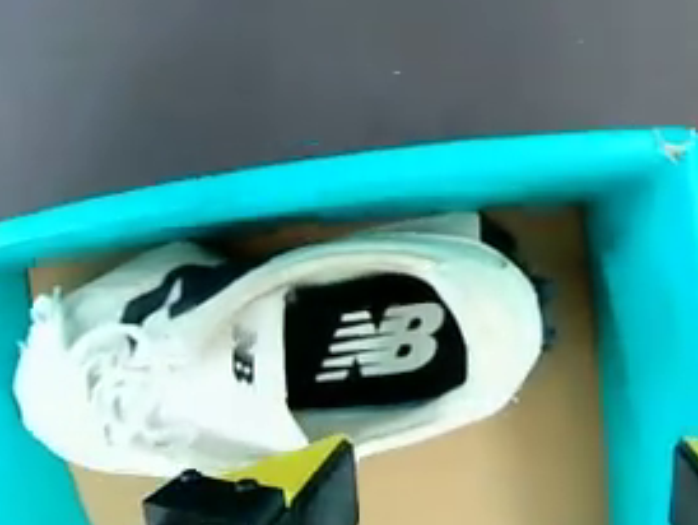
Q: Distance of the surface at column 212, row 118 from the lens? Measure in mm. Answer in a sentence.
A: The camera is separated from the surface at column 212, row 118 by 299 millimeters.
Q: Give me the range from the camera to the surface at column 149, row 457. Measure in mm. Answer in a sentence.
A: Along the camera's viewing axis, the surface at column 149, row 457 is 208 millimeters out.
Q: When you look at this picture and think about how far things are from the camera, which would you say is nearer, the surface at column 248, row 327 or the surface at column 439, row 11? Answer in a sentence.
A: When the surface at column 248, row 327 and the surface at column 439, row 11 are compared by distance to the camera, the closer is the surface at column 248, row 327.
Q: Next, the distance between the surface at column 238, row 205 and the surface at column 248, row 327. Measure in mm. Answer in a sentence.
A: The Euclidean distance from the surface at column 238, row 205 to the surface at column 248, row 327 measures 56 millimeters.
Q: Is it the surface at column 584, row 460 or the surface at column 238, row 205 that's closer to the camera? Answer in a sentence.
A: In the depth comparison of the surface at column 584, row 460 and the surface at column 238, row 205, the closer one is the surface at column 238, row 205.
Q: Give me the direct distance from the surface at column 212, row 118 to the surface at column 149, row 457. Measure in mm. Answer in a sentence.
A: Measured point to point, the surface at column 212, row 118 and the surface at column 149, row 457 are 183 millimeters apart.
